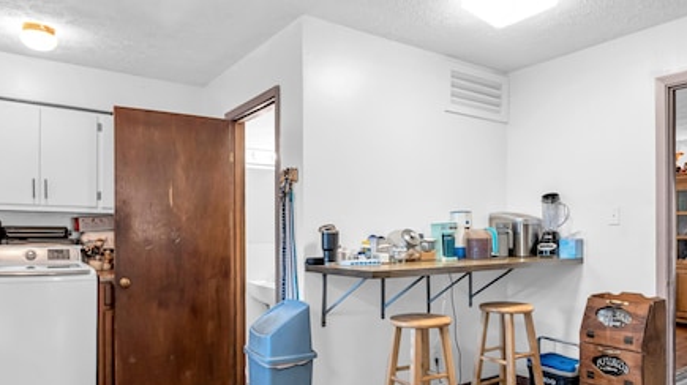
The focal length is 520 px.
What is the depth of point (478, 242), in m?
3.602
